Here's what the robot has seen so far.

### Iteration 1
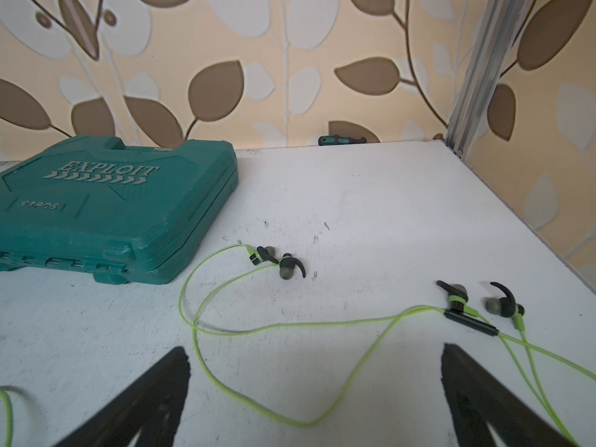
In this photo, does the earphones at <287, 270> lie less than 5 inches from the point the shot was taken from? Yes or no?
No
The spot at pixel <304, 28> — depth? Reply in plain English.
The spot at pixel <304, 28> is at a depth of 14.9 inches.
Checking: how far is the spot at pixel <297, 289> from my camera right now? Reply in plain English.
The estimated depth of the spot at pixel <297, 289> from the camera is 9.2 inches.
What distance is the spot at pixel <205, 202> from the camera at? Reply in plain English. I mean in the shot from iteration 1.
Looking through the camera, the spot at pixel <205, 202> is about 11.4 inches away.
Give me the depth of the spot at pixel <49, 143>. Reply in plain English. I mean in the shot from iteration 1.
Judging by eye, the spot at pixel <49, 143> is 17.6 inches from the camera.

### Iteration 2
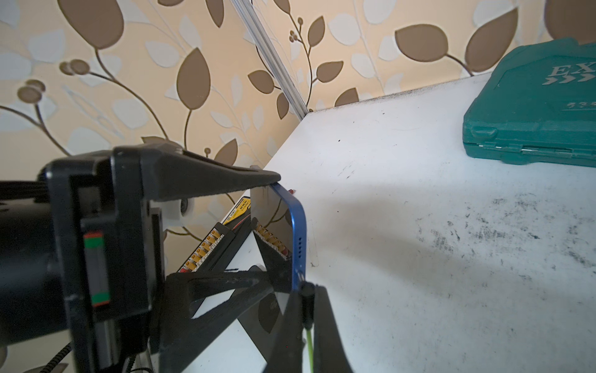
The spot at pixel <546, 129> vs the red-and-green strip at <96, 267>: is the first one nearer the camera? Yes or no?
No
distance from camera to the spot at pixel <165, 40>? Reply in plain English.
In camera coordinates, the spot at pixel <165, 40> has a depth of 19.7 inches.
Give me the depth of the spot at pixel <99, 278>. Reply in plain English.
From where the picture was taken, the spot at pixel <99, 278> is about 3.7 inches away.
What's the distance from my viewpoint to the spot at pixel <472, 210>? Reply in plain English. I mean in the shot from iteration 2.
The z-distance from the camera to the spot at pixel <472, 210> is 10.1 inches.
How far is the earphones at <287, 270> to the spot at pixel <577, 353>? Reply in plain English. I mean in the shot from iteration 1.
The segment joining the earphones at <287, 270> and the spot at pixel <577, 353> has a length of 9.3 inches.
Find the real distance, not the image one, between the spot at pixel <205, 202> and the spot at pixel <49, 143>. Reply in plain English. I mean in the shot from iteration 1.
The 3D distance between the spot at pixel <205, 202> and the spot at pixel <49, 143> comes to 14.6 inches.
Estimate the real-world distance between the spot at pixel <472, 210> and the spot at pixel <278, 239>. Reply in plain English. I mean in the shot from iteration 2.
The segment joining the spot at pixel <472, 210> and the spot at pixel <278, 239> has a length of 10.0 inches.
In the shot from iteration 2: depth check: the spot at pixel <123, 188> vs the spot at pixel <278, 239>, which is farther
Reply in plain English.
Of the two, the spot at pixel <123, 188> and the spot at pixel <278, 239>, the farther is the spot at pixel <278, 239>.
